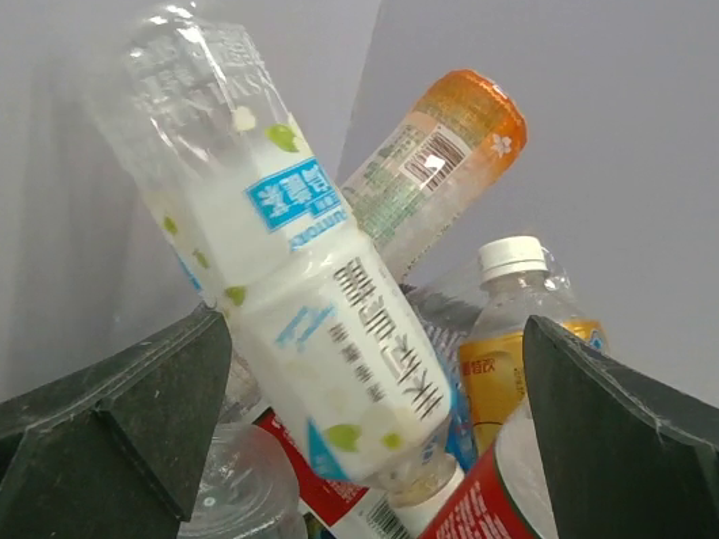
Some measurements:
How far from the tips of my gripper is the orange bottle at (434, 163)? Answer: 177 millimeters
Fingertips to the red-labelled bottle at (489, 523), what's the distance? Answer: 63 millimeters
